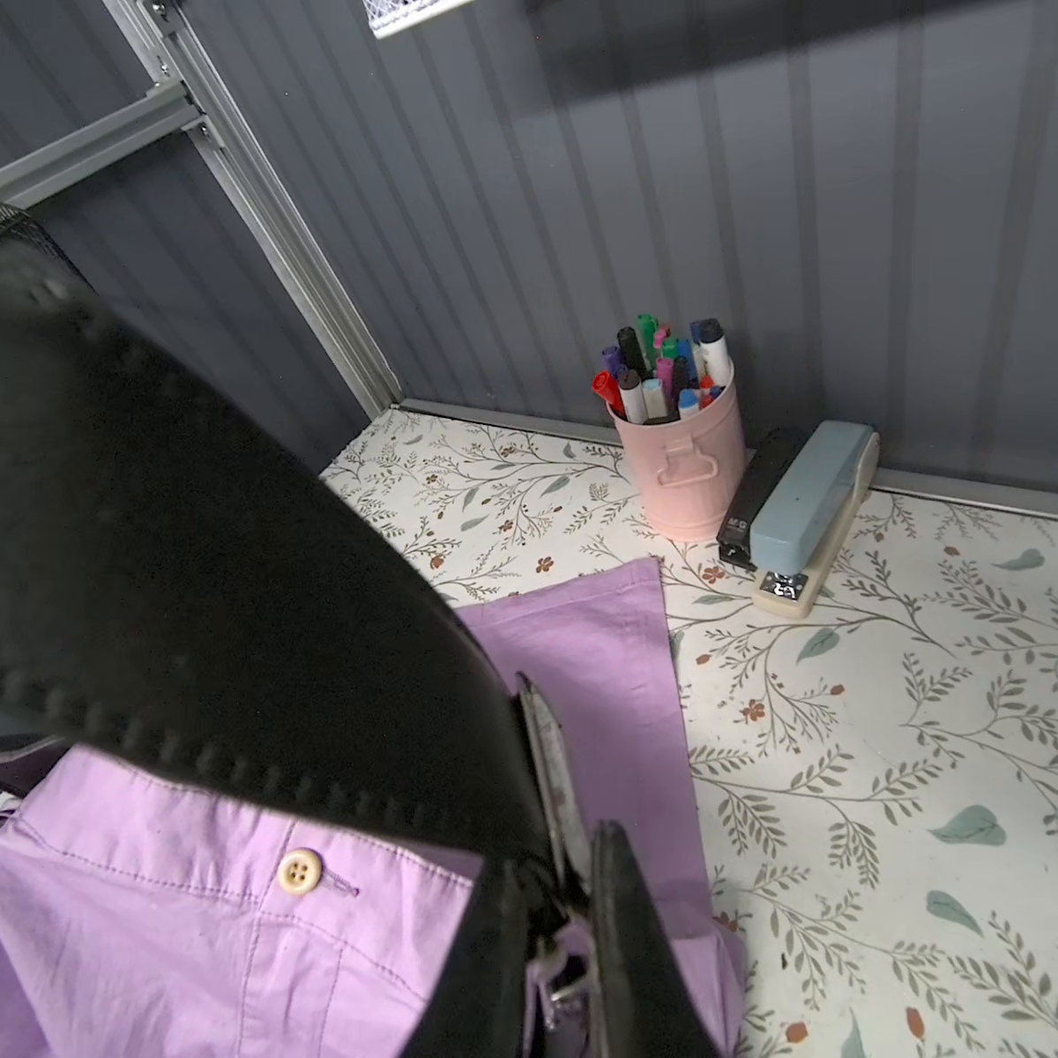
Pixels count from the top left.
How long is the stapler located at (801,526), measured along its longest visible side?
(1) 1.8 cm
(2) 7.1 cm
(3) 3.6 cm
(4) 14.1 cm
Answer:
(4)
